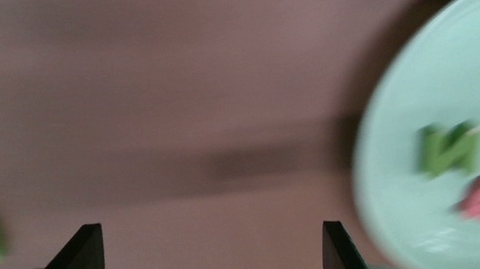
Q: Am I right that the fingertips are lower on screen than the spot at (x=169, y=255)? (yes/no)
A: No.
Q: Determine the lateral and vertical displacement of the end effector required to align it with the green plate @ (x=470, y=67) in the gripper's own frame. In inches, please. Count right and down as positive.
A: [5.4, -2.7]
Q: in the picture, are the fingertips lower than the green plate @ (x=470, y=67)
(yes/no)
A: Yes.
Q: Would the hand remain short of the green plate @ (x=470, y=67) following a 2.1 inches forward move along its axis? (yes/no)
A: No.
